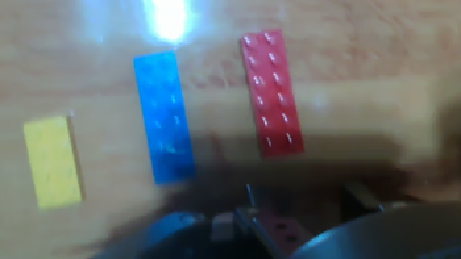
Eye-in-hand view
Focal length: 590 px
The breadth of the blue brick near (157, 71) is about 1.6 centimeters.
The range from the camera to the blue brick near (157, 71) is 22.7 centimeters.
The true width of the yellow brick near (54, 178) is 1.7 centimeters.
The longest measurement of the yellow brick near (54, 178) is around 3.3 centimeters.
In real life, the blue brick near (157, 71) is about 4.9 centimeters long.
